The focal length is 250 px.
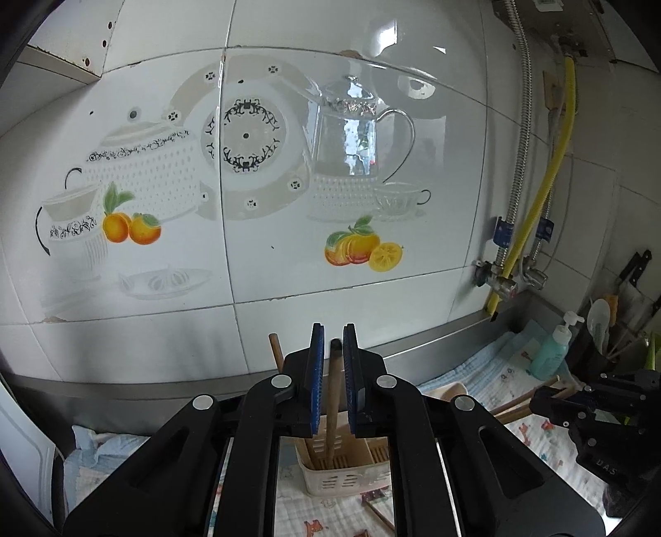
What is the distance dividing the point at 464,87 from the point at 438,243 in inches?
8.56

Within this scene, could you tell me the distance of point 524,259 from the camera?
0.40 metres

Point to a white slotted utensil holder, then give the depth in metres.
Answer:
(343, 475), 0.180 metres

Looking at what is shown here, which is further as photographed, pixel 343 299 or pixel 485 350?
pixel 485 350

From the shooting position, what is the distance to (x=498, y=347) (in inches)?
18.72

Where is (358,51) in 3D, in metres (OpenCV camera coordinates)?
(0.025, -0.209, 0.181)

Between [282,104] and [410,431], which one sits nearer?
[410,431]

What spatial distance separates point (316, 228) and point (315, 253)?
0.085 ft

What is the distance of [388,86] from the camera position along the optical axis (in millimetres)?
207

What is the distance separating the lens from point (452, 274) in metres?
0.36

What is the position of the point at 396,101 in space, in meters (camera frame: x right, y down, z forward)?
(0.066, -0.171, 0.217)

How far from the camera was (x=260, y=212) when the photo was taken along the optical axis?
0.22 meters

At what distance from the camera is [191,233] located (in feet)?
0.67

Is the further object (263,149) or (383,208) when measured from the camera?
(383,208)

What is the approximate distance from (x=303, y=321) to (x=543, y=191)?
0.41 metres

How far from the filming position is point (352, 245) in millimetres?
271

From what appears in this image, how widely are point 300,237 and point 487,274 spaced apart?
1.042 feet

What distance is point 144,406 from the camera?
0.743ft

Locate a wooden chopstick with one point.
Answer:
(332, 397)
